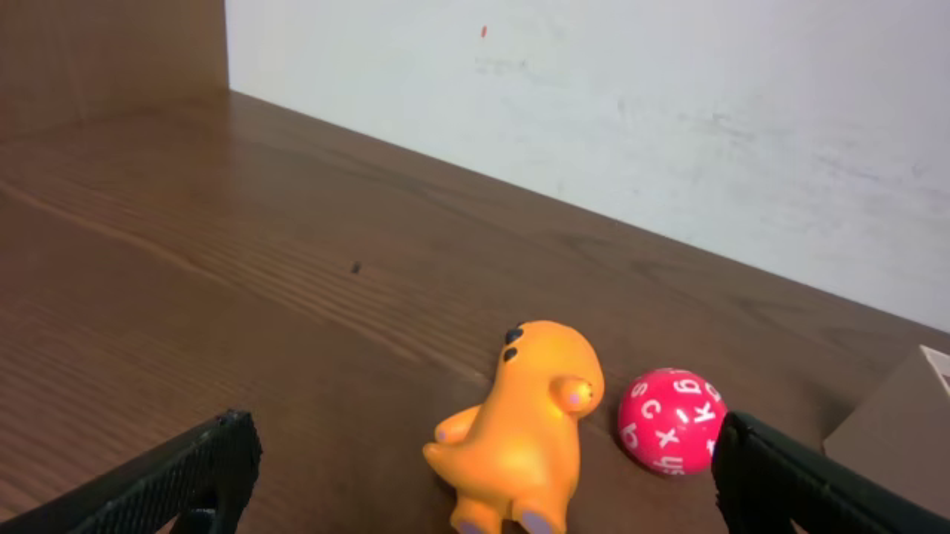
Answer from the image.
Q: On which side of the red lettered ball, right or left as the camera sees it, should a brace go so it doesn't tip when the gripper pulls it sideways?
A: left
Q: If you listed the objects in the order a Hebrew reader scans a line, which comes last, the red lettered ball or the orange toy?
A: the orange toy
